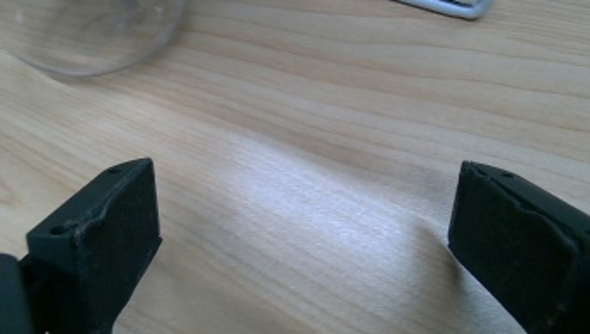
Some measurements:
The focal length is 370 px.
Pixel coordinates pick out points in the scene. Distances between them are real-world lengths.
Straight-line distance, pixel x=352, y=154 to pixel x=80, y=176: 8.9 cm.
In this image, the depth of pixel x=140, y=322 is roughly 9.6 cm.
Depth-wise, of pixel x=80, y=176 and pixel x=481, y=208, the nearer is pixel x=481, y=208.
